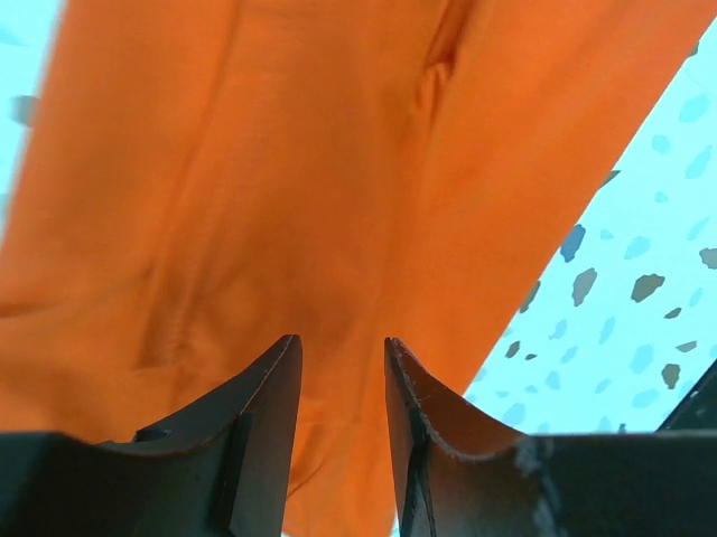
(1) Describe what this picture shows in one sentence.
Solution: A dark two-fingered gripper is held over a creased orange cloth lying on a pale surface with grey and light blue speckles.
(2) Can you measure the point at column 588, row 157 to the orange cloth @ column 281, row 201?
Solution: 13.4 cm.
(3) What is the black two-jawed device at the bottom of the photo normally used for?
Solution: Gripping and picking up objects
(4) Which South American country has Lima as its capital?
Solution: Lima is the capital of Peru.
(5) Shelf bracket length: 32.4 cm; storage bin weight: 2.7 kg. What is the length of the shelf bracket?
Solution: 32.4 cm
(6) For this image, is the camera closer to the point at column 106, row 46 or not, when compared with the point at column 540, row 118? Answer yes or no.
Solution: Yes.
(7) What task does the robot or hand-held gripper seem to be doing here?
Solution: It seems to be handling a piece of fabric, perhaps to pick it up or fold it.
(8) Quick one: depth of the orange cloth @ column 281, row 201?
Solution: 16.5 cm.
